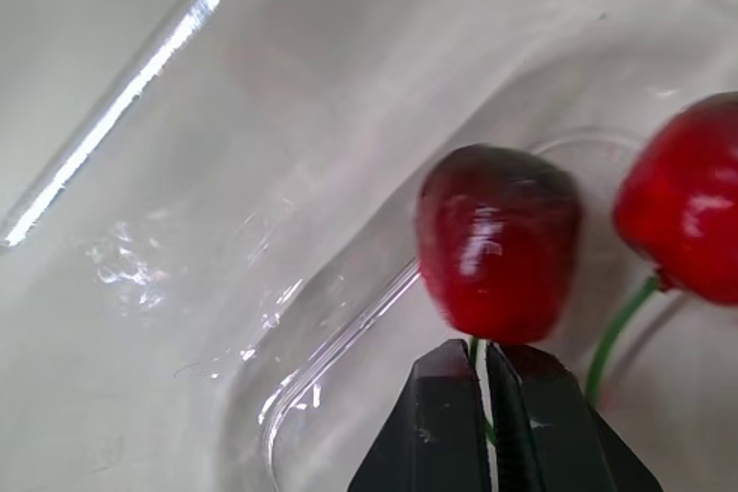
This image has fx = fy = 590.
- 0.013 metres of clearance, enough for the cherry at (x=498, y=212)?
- nope
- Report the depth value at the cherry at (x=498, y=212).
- Around 0.087 metres.
